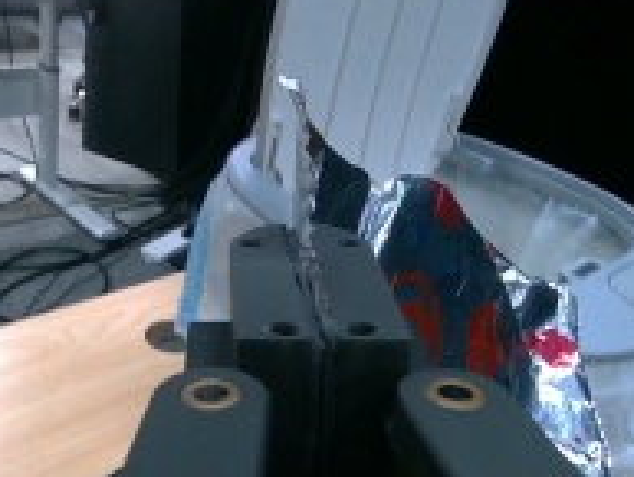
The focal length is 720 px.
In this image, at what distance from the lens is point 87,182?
7.395ft

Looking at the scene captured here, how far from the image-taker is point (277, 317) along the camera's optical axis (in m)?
0.09

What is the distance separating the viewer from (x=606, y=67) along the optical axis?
3.867 feet

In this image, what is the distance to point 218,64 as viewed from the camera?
6.257ft

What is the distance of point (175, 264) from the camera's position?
6.290 ft

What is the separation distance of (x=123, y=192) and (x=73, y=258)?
42.8cm

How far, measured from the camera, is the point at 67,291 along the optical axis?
1.72 m

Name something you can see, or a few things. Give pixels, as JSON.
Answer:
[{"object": "wrapper", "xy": [471, 304]}]

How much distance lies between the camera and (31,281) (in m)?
1.72

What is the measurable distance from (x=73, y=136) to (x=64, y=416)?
7.432ft

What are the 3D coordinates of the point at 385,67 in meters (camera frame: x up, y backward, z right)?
(0.083, -0.361, 0.032)

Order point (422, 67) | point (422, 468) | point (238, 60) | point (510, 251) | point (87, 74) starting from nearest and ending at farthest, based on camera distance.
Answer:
1. point (422, 468)
2. point (422, 67)
3. point (510, 251)
4. point (238, 60)
5. point (87, 74)

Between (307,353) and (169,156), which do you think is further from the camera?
(169,156)

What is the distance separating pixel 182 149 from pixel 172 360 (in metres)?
1.48

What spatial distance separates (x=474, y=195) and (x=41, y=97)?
1.87 m

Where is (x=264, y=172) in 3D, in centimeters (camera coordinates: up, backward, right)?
(2.9, -31.7, -2.4)

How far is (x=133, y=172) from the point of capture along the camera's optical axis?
239.0cm

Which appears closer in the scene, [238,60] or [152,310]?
[152,310]
